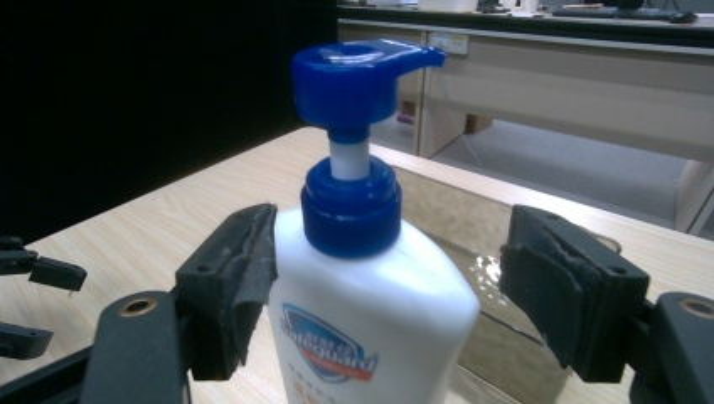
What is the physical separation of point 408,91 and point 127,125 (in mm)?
1274

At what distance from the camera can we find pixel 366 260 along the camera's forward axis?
130 mm

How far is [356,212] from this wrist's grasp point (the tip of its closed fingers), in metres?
0.01

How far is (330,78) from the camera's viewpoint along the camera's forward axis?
0.10 metres

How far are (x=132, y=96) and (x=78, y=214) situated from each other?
423mm

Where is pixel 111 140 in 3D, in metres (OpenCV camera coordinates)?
(-0.800, -0.200, 1.188)

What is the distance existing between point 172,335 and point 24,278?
505mm

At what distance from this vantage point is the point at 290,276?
139 mm

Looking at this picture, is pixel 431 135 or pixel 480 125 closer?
pixel 431 135

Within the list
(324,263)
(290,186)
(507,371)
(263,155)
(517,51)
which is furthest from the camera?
(517,51)

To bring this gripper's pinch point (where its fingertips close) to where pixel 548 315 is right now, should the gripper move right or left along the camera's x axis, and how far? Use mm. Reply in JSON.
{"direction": "right", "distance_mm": 35}

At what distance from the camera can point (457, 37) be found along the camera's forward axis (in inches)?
62.05

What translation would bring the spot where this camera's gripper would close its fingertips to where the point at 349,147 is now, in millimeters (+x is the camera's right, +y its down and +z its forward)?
(-11, -24, 2)

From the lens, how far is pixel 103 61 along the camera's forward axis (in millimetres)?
1094

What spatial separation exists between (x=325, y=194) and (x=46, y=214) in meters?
1.35

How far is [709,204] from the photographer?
1.33 m

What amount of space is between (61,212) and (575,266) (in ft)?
4.72

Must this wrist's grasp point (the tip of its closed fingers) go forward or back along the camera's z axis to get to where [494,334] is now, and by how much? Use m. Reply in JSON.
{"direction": "forward", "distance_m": 0.157}

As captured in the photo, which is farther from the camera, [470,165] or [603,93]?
[470,165]

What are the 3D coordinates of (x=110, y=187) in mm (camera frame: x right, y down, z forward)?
(-839, -48, 1238)

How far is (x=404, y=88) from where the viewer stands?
1894mm

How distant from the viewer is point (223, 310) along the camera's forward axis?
69mm

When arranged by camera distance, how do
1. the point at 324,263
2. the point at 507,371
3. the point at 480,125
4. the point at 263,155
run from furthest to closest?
the point at 480,125 → the point at 263,155 → the point at 507,371 → the point at 324,263

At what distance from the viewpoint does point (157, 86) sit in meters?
1.25

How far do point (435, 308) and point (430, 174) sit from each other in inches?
19.81

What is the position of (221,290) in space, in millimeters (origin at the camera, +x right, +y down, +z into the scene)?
(-25, 16, 68)

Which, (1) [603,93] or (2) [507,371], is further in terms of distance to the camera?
(1) [603,93]
